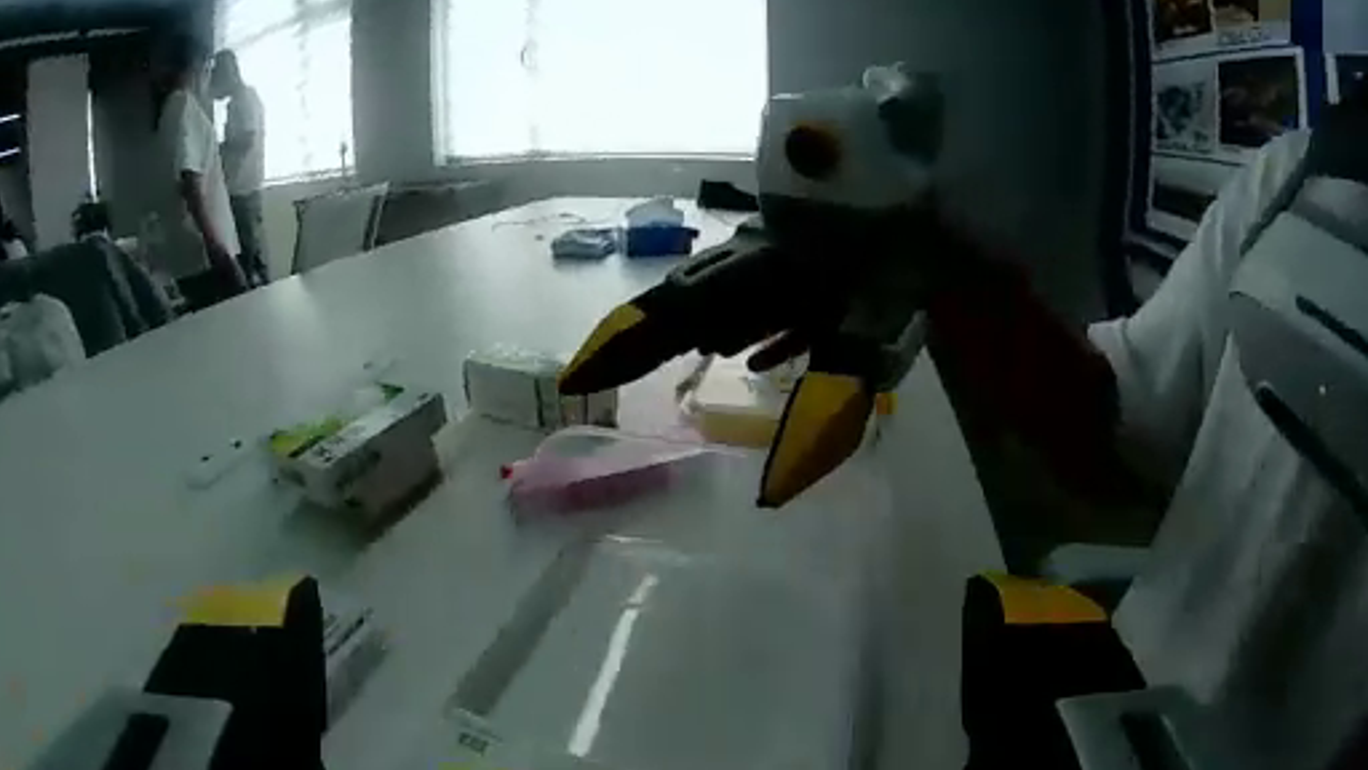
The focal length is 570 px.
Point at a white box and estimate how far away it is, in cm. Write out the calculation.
Pixel: (511, 380)
Edges: (533, 425), (546, 357)
Size in pixels = √((546 − 533)² + (425 − 357)²) = 69 px
Physical size ≈ 5.8 cm
Distance = focal length × physical size / size in pixels = 570 × 5.8 / 69 = 47.9 cm
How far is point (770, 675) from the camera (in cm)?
22.6
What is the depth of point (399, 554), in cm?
30.3
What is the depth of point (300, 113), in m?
3.15
